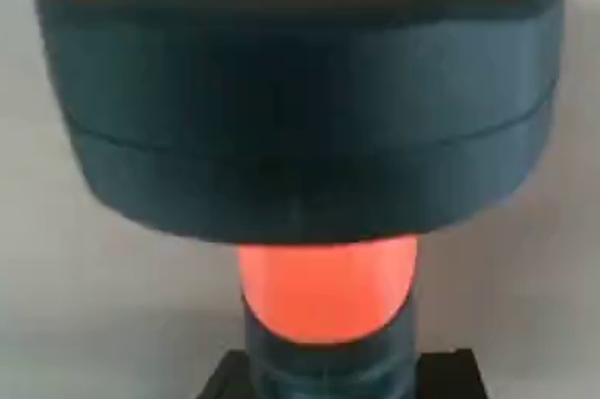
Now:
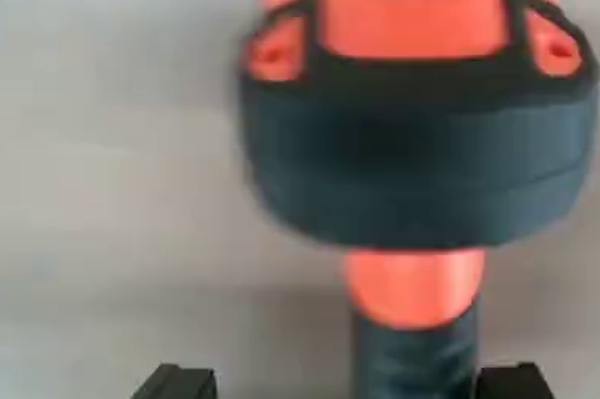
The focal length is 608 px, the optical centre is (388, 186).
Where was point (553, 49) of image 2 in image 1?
out of view
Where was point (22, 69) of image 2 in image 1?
out of view
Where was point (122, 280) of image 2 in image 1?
[7, 277]
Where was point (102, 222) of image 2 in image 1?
out of view
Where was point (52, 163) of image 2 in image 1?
out of view
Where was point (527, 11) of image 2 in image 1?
out of view
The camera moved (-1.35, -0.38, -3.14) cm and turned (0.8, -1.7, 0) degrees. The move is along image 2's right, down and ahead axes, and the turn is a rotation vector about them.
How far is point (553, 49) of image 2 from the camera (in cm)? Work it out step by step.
In image 1: out of view, so can't triangulate
Depth by eye ≈ 10.8 cm
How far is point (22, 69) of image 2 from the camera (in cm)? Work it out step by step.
In image 1: out of view, so can't triangulate
Depth by eye ≈ 18.3 cm
